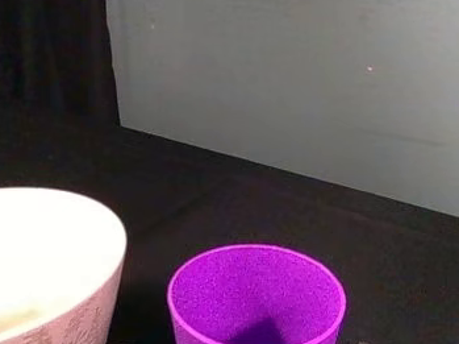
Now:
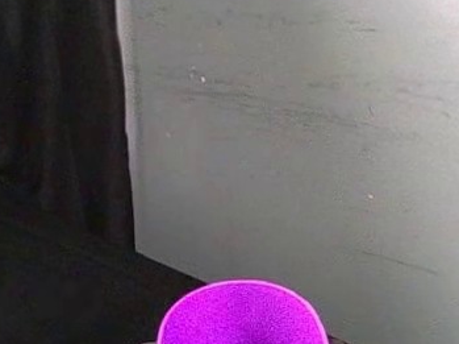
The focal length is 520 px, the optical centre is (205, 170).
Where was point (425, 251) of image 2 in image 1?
[427, 122]
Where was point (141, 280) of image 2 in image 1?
[129, 145]
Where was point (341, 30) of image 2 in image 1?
out of view
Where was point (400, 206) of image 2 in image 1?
[401, 76]
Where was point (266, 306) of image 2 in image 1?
moved
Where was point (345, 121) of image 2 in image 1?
out of view
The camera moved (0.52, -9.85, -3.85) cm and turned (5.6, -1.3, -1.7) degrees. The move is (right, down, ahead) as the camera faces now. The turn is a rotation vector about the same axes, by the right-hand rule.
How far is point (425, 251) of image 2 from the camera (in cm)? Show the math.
In image 1: (427, 122)
Lens distortion: small
Corrected for the turn = (427, 122) rotated by (-5.6, 1.3, 1.7) degrees = (441, 180)
Disparity in y = 180 - 251 = -71 px
Pixels from centre = 180 - 170 = 10 px
Depth = (focal length × move down - pixels from centre × move ahead) / disparity = (520 × (-9.85) - 10 × (-3.85)) / (-71) = (-5122 - (-38.5)) / (-71) = -5083.5 / (-71) = 71.6 cm
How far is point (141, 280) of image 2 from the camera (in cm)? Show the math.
In image 1: (129, 145)
Lens distortion: small
Corrected for the turn = (129, 145) rotated by (-5.6, 1.3, 1.7) degrees = (141, 194)
Disparity in y = 194 - 280 = -86 px
Pixels from centre = 194 - 170 = 24 px
Depth = (focal length × move down - pixels from centre × move ahead) / disparity = (520 × (-9.85) - 24 × (-3.85)) / (-86) = (-5122 - (-92.4)) / (-86) = -5029.6 / (-86) = 58.5 cm
